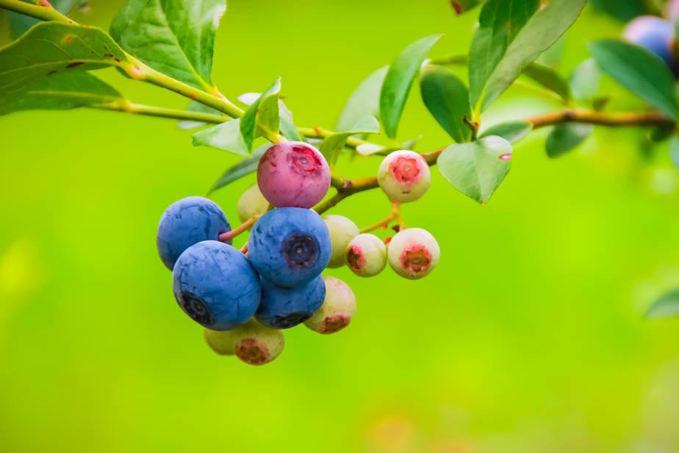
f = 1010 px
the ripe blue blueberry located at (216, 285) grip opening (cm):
1.6
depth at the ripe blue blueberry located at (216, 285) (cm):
16.8
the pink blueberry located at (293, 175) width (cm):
1.2
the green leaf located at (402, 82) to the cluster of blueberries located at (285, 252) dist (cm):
6.0
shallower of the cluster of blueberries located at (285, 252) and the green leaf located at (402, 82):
cluster of blueberries
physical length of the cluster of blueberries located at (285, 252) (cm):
4.8
